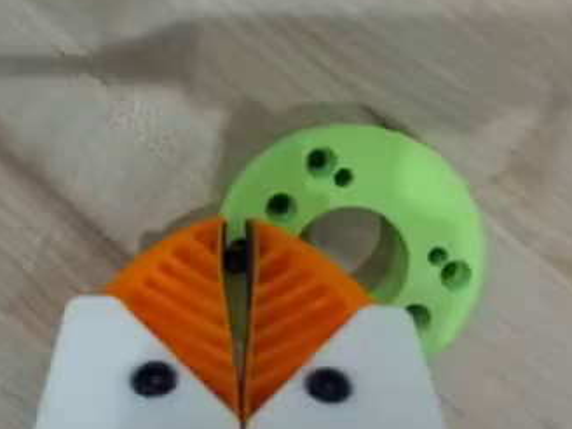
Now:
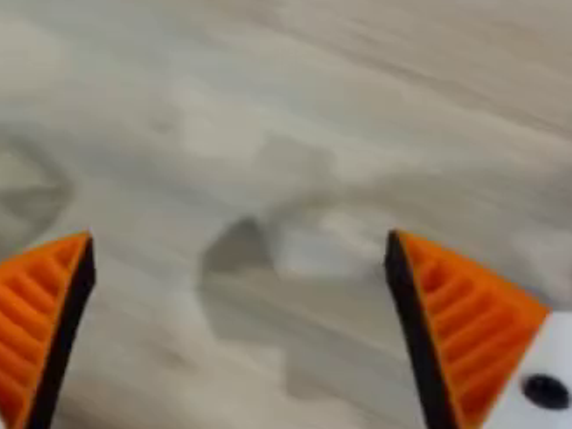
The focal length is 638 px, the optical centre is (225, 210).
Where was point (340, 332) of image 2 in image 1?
out of view
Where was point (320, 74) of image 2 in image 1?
out of view
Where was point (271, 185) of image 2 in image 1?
out of view
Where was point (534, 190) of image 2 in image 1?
out of view
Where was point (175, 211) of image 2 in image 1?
out of view
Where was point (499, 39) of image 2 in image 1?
out of view
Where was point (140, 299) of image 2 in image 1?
out of view
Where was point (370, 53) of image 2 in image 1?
out of view
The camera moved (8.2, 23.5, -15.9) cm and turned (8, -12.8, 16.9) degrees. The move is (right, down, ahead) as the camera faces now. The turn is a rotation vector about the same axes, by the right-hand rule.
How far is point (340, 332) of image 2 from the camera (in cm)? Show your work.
Match in image 1: out of view, so can't triangulate
Depth: about 37.3 cm
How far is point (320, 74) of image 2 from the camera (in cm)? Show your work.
Match in image 1: out of view, so can't triangulate
Depth: about 36.9 cm
